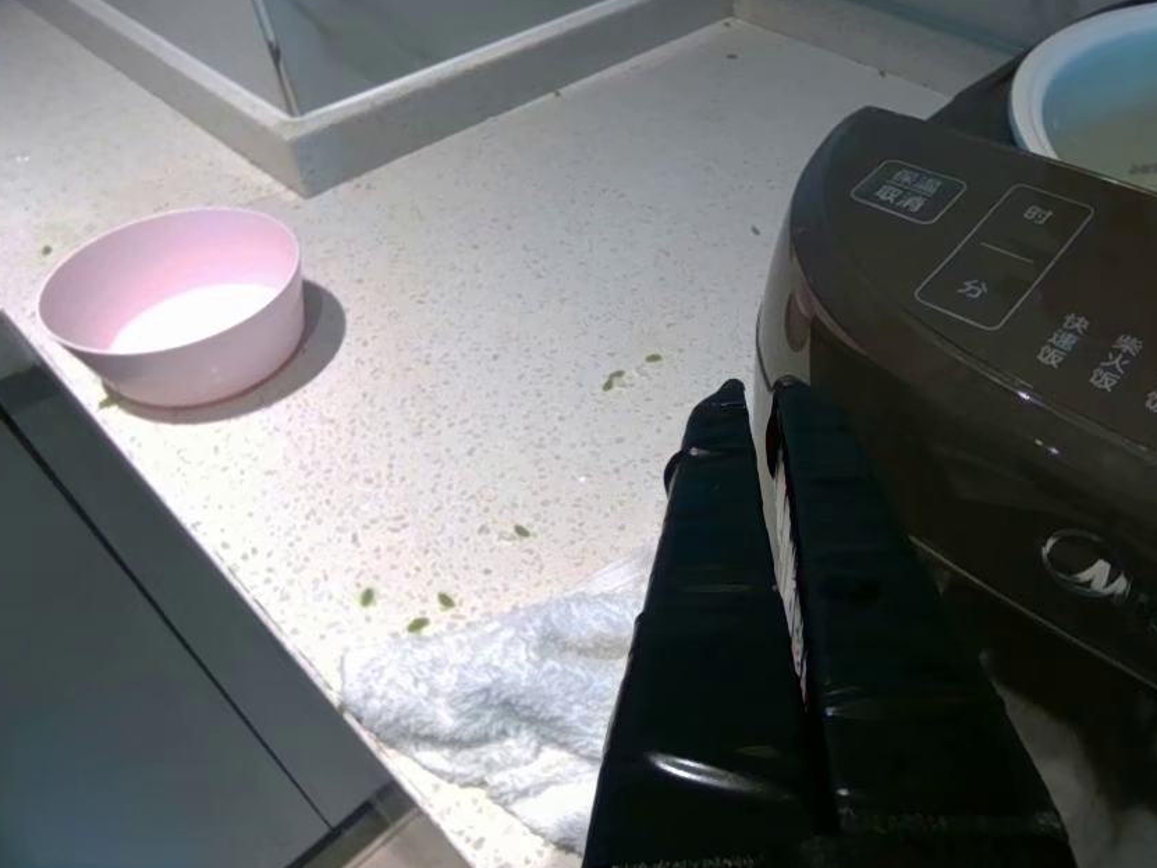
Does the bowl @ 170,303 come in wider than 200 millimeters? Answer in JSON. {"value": false}
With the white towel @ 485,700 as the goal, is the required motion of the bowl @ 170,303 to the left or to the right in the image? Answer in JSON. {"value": "right"}
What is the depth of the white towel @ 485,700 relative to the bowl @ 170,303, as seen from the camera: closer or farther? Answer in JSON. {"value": "closer"}
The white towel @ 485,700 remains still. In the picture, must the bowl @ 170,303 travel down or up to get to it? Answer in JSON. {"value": "down"}
